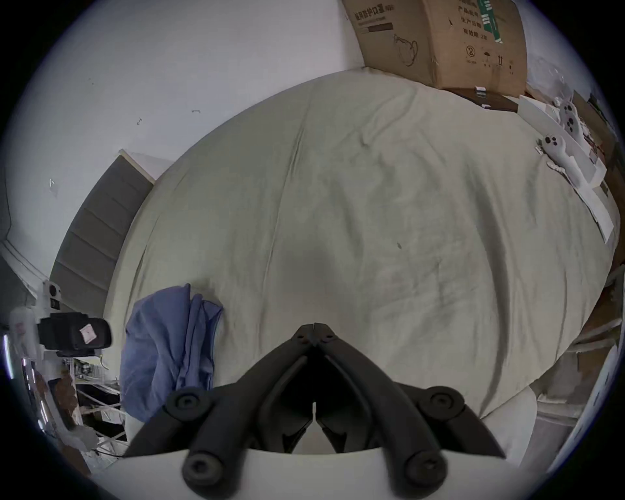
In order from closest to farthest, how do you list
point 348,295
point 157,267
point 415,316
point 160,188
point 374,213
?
point 415,316 < point 348,295 < point 374,213 < point 157,267 < point 160,188

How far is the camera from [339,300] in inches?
6.23

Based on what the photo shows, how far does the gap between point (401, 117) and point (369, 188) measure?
20.8 centimetres

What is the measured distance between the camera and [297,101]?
485 millimetres

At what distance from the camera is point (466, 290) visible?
0.118 meters

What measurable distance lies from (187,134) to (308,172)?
1.062 m

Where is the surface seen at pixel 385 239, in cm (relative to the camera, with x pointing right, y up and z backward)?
(7.1, 1.0, -16.9)

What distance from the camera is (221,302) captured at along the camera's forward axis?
0.202m

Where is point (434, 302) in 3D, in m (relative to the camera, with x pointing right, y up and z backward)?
(0.100, -0.043, -0.127)

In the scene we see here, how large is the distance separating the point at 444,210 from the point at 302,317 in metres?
0.178

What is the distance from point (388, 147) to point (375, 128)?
67mm

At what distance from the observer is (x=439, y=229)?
0.152 metres

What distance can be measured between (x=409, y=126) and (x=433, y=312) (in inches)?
11.54

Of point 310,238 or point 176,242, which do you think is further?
point 176,242

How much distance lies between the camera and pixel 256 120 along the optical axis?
523 millimetres

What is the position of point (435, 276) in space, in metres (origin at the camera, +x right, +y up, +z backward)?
(0.106, -0.022, -0.136)

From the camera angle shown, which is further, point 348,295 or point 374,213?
point 374,213

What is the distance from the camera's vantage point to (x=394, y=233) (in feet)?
0.551

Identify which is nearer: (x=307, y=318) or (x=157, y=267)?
(x=307, y=318)

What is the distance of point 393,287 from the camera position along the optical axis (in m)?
0.146

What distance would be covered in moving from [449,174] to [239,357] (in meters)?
0.316

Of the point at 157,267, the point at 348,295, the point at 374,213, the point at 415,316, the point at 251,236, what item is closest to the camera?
the point at 415,316

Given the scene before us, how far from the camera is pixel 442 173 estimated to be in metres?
0.178
